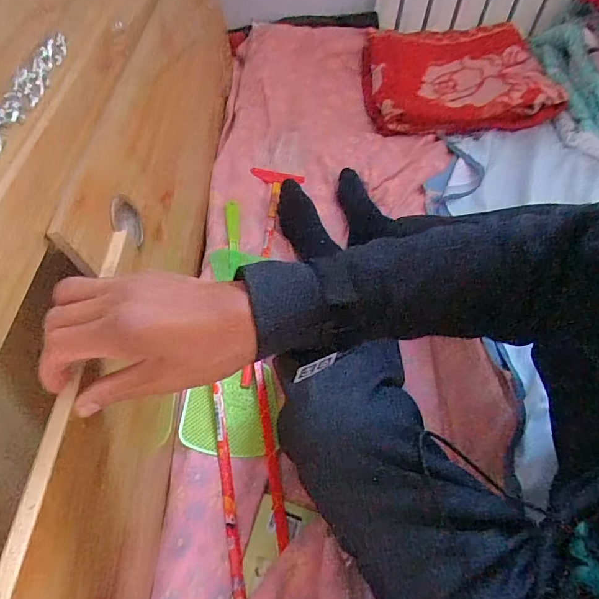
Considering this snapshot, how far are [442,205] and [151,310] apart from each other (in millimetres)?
827

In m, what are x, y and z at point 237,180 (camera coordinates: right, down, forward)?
(-0.128, -0.244, 0.934)

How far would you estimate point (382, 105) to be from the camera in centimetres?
116.3

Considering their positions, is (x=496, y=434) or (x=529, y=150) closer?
(x=496, y=434)

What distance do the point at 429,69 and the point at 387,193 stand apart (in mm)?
454

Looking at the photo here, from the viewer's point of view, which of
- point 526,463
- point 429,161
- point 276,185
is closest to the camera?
point 526,463

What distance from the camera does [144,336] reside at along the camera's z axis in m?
0.28

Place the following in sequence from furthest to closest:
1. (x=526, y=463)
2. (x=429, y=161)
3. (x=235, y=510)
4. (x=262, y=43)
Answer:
(x=262, y=43)
(x=429, y=161)
(x=526, y=463)
(x=235, y=510)

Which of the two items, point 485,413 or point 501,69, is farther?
point 501,69

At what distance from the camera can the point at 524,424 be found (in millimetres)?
661

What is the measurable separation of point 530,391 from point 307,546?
0.40 meters

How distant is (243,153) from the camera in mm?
984

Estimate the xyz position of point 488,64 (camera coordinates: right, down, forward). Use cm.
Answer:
(49.2, -61.2, 118.4)

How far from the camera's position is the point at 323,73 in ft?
4.09

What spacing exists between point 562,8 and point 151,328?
58.13 inches

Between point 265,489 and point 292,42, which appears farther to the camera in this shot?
point 292,42

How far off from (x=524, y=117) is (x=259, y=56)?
2.288 ft

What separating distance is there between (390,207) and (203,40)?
712mm

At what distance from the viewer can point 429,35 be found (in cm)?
124.8

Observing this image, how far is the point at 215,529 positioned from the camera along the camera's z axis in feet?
1.67

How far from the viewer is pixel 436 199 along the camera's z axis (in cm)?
97.5

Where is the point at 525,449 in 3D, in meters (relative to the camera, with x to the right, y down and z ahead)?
(0.320, 0.212, 0.645)

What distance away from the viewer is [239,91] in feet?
3.68
